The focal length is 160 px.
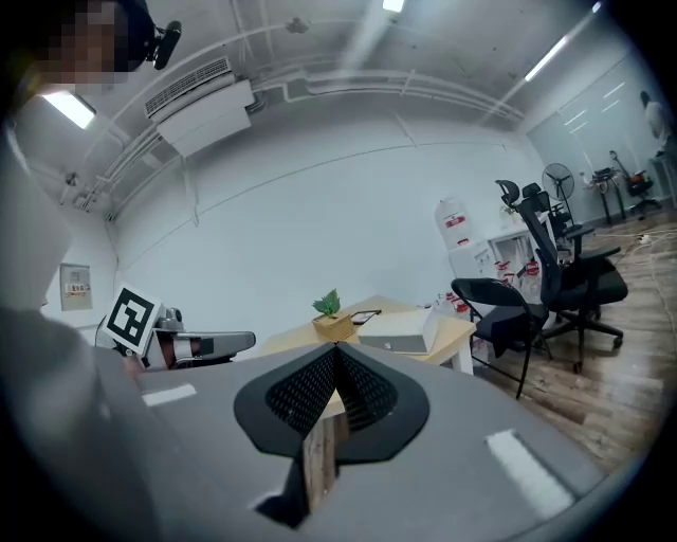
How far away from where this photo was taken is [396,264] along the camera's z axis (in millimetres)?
1432

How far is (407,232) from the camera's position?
1470 millimetres

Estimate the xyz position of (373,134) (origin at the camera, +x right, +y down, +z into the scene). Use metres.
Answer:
(0.401, -1.544, 1.559)

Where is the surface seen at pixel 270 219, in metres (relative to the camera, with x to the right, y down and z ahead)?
(-0.645, -0.426, 1.382)

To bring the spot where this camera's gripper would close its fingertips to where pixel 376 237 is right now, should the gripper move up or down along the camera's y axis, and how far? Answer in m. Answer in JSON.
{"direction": "up", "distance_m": 0.311}

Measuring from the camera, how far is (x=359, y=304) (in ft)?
4.275

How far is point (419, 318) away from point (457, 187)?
1968 mm

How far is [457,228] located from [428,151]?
110.3 centimetres

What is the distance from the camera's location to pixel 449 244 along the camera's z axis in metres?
1.448

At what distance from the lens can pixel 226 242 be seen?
1.334 m

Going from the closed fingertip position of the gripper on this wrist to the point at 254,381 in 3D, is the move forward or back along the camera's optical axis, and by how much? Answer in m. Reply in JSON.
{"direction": "back", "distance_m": 0.056}

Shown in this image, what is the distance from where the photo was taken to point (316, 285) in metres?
1.363

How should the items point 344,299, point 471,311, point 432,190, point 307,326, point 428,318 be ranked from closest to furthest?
1. point 428,318
2. point 471,311
3. point 307,326
4. point 344,299
5. point 432,190

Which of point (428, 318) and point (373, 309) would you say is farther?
point (373, 309)

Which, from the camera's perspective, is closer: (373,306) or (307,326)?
(373,306)

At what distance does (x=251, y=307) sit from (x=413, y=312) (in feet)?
4.341

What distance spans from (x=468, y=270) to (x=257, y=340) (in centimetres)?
206.4

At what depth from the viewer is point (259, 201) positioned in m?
1.390

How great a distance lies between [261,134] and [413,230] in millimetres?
2032

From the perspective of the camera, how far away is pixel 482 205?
5.209 feet

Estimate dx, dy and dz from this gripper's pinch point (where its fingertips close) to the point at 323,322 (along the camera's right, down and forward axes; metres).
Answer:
(-0.081, 0.243, 0.698)

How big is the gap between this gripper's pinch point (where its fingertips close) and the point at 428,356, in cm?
42.8

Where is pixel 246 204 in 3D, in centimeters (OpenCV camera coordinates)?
(-90.7, -59.3, 137.9)

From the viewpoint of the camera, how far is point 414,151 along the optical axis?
1.577 m

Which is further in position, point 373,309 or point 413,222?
point 413,222

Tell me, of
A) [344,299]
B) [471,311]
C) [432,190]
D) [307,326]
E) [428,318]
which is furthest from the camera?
[432,190]

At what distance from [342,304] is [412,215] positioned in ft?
3.628
